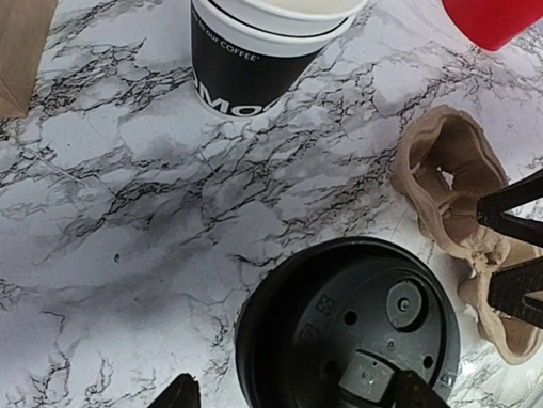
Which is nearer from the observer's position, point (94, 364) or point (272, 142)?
point (94, 364)

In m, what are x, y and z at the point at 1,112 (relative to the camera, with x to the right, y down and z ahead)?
(-0.186, -0.062, 0.195)

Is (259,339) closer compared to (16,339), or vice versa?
(259,339)

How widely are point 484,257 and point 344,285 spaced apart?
18.2 centimetres

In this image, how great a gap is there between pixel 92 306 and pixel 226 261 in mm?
90

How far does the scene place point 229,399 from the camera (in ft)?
0.663

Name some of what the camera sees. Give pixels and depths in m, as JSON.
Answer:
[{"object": "lidded coffee", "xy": [347, 357], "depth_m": 0.105}]

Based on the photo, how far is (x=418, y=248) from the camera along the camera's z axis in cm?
26.2

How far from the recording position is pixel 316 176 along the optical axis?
253 millimetres

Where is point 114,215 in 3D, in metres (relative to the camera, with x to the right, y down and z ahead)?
(-0.098, 0.007, 0.212)

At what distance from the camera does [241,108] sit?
0.221 metres

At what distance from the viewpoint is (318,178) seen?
0.254 m

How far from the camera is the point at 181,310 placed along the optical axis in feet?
0.686

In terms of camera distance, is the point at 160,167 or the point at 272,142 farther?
the point at 272,142

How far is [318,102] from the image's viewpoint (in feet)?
0.886

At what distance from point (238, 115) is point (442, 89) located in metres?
0.212

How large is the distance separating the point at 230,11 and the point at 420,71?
24.3 centimetres

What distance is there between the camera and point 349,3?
137 mm
